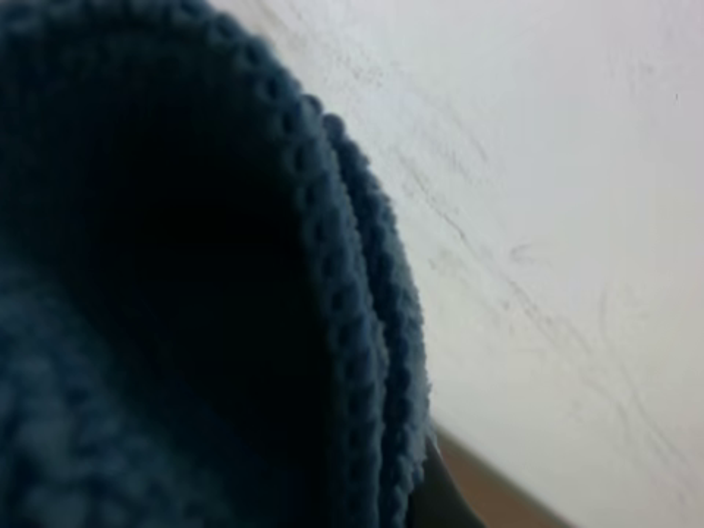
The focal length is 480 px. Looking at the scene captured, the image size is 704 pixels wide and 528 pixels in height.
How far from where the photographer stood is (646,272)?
246 mm

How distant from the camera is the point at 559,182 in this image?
0.226 m

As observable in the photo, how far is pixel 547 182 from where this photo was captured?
22.9cm

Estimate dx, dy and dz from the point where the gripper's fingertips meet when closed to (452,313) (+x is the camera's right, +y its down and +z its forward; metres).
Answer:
(0.069, 0.001, 0.239)

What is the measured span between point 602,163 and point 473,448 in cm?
35.1

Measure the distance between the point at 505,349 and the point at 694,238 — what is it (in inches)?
6.03

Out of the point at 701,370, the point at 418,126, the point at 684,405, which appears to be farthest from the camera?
the point at 684,405

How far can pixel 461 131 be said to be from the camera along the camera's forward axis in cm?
22.8

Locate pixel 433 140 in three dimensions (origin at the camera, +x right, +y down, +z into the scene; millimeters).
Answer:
(41, -62, 238)

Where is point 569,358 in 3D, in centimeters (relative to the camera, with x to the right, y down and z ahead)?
(15.2, 6.6, 32.5)

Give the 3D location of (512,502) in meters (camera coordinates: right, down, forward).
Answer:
(0.169, 0.251, 0.491)

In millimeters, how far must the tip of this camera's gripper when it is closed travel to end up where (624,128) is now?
177

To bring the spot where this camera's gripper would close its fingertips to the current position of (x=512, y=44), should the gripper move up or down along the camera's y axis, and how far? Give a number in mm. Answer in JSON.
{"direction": "up", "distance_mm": 124}

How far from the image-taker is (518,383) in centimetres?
37.0

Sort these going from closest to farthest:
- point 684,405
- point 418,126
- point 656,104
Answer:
point 656,104 → point 418,126 → point 684,405

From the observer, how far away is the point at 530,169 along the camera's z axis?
22.7 cm

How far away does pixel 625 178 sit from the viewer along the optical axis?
0.211 meters

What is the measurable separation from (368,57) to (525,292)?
6.59 inches

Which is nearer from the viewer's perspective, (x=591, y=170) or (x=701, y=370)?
(x=591, y=170)

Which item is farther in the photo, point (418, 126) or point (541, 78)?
point (418, 126)

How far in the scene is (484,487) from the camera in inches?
18.37

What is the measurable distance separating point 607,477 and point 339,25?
0.452 meters

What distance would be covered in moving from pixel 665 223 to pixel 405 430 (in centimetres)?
21.4

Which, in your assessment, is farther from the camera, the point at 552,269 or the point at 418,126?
the point at 552,269

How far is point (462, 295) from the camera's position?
31.6 cm

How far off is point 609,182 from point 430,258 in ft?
0.382
